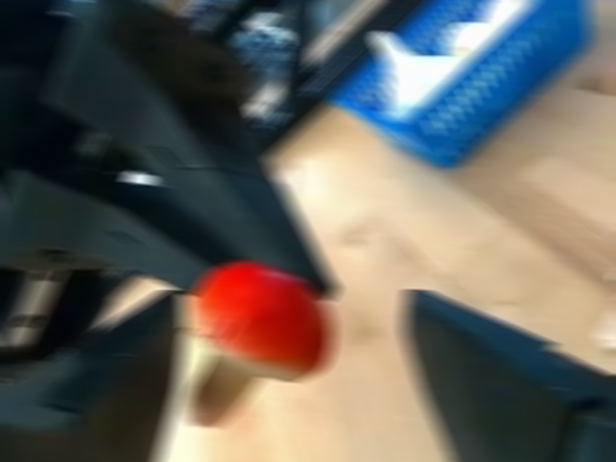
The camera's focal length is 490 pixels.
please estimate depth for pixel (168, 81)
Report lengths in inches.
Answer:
4.6 inches
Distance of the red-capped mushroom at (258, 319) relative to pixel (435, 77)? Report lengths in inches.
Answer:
12.0 inches
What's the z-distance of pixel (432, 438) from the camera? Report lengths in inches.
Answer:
9.0 inches
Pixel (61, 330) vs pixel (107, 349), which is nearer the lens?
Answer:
Pixel (107, 349)
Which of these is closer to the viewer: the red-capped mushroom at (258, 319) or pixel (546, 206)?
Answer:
The red-capped mushroom at (258, 319)
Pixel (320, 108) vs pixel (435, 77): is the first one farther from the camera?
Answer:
Yes
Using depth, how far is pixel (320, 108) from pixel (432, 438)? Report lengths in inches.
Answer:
15.3 inches
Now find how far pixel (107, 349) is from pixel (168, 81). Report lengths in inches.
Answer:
2.8 inches
